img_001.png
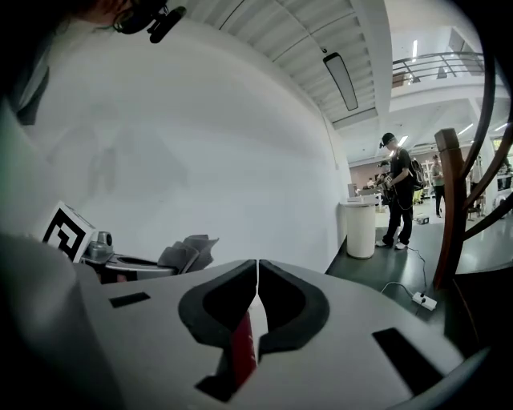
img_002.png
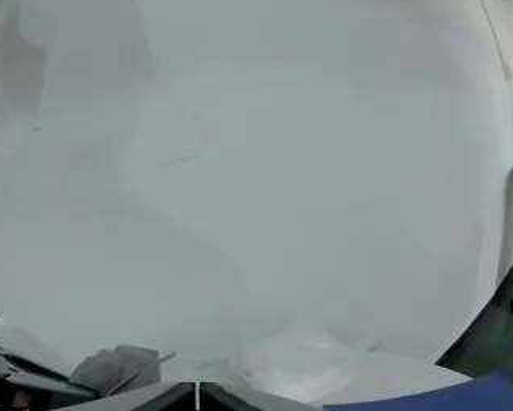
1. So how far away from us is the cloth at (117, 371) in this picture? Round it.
16 cm
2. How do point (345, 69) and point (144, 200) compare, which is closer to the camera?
Point (144, 200)
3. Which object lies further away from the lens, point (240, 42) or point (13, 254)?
Point (240, 42)
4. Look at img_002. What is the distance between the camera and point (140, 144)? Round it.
30 cm
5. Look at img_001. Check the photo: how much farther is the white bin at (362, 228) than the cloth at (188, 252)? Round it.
110 cm
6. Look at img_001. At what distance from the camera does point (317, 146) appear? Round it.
133 cm
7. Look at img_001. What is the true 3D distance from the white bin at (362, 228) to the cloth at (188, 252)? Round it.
184 cm
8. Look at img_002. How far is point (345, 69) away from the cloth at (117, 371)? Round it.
60 cm
